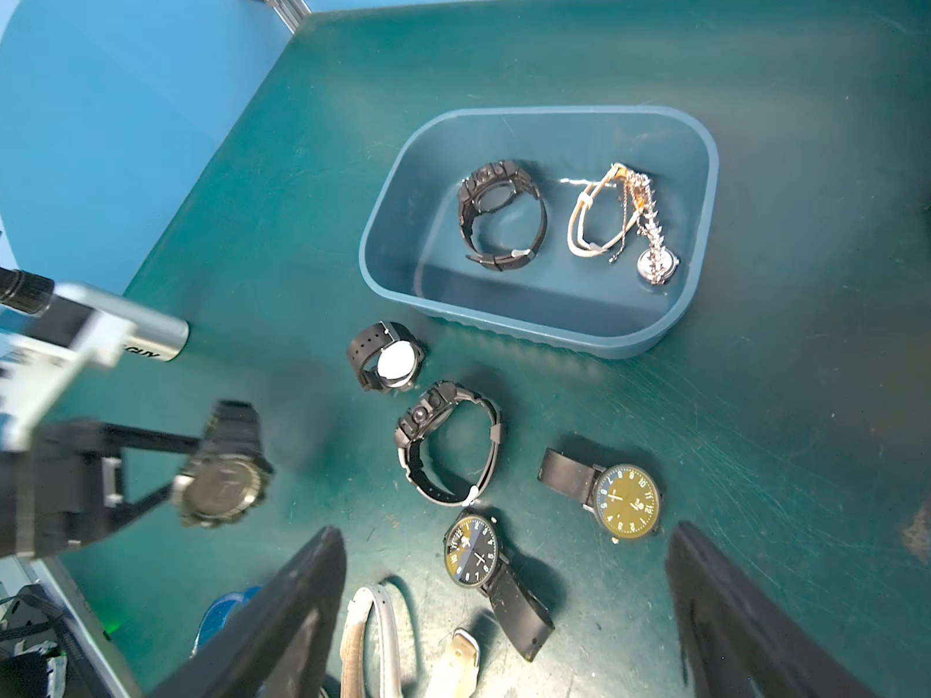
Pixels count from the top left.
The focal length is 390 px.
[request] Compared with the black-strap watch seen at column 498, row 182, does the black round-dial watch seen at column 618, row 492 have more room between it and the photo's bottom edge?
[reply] no
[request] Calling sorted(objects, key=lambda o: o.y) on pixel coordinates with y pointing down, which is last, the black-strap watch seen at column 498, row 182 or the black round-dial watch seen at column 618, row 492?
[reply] the black round-dial watch
